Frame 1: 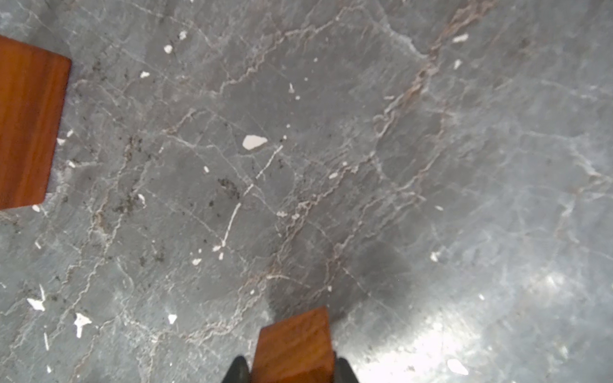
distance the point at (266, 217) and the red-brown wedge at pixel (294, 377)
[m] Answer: 0.053 m or so.
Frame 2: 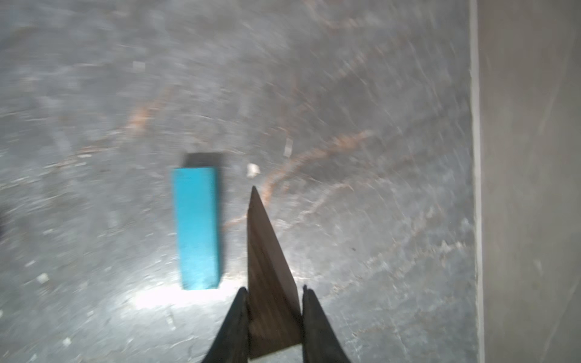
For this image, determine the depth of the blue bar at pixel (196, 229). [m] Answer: Roughly 0.154 m.
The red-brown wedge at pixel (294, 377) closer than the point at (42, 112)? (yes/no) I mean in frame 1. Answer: yes
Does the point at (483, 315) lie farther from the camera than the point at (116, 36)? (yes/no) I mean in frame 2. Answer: yes
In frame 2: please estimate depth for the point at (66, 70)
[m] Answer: 0.152 m.
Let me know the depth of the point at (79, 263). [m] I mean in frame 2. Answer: Roughly 0.169 m from the viewpoint.
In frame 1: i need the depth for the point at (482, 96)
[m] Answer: Its depth is about 0.103 m.
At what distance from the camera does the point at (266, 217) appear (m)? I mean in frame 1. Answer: 0.118 m.
